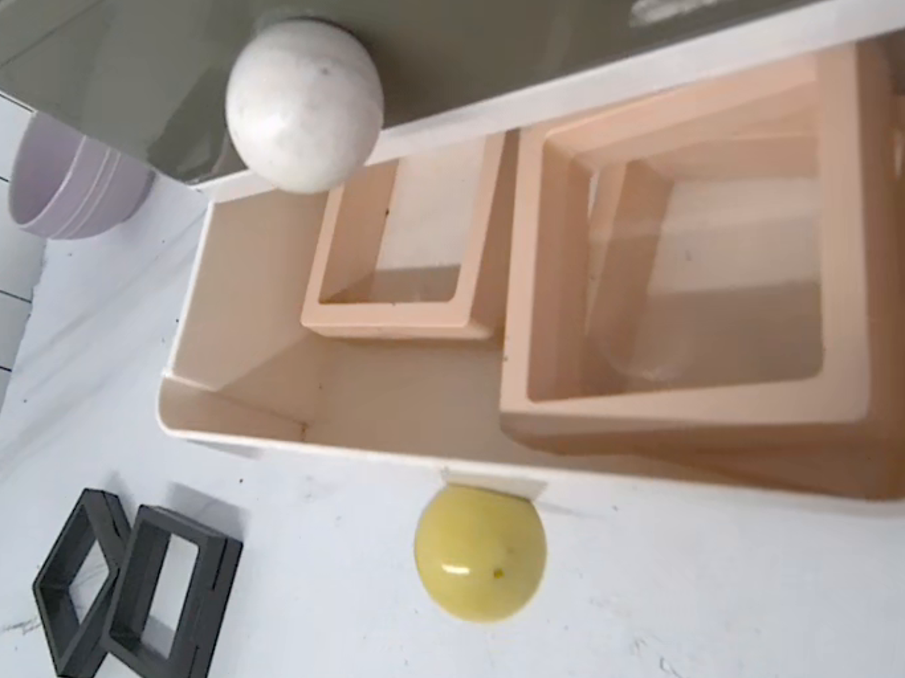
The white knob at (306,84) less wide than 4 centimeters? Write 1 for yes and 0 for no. 1
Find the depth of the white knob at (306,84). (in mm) Approximately 152 millimeters
